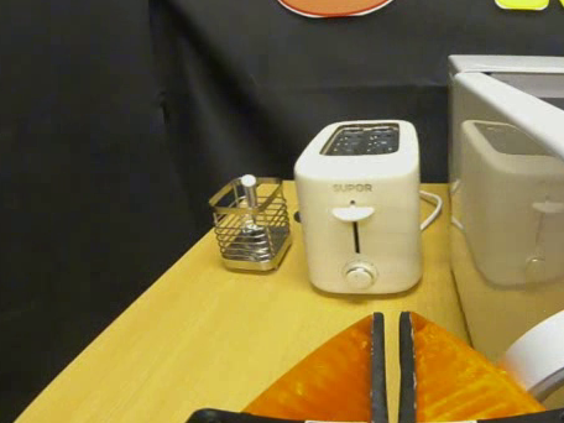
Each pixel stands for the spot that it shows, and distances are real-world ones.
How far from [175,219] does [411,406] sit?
76.9cm

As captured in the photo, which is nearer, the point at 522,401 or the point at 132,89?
the point at 522,401

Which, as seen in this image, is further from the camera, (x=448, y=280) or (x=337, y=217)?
(x=448, y=280)

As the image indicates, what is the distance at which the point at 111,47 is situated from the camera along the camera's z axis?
2.060 ft

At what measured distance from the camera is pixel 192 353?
34.1cm

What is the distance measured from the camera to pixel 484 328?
249mm

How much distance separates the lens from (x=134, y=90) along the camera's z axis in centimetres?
68.6

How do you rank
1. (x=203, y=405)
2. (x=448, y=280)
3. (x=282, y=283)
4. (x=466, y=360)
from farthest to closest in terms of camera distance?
1. (x=282, y=283)
2. (x=448, y=280)
3. (x=203, y=405)
4. (x=466, y=360)

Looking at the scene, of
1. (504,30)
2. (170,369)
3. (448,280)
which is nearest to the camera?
(170,369)

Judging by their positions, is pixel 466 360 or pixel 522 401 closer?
pixel 522 401

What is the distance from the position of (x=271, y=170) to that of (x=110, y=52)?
40.8 centimetres

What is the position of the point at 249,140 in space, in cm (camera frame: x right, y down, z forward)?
(-6.7, -15.3, 76.1)

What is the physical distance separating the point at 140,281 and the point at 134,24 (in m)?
0.56

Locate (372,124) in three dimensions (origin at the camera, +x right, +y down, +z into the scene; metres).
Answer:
(0.110, -0.122, 0.466)

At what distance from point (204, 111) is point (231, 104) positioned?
0.06 m

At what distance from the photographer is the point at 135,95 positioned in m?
0.69

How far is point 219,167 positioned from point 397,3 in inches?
19.37

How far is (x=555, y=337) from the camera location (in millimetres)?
91

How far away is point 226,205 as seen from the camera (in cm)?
43.9

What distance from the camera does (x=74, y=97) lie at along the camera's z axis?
1.985ft

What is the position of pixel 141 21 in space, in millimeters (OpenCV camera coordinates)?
(-299, -383, 651)

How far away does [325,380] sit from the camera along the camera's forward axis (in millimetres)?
107

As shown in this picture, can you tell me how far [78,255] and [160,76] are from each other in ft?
1.35
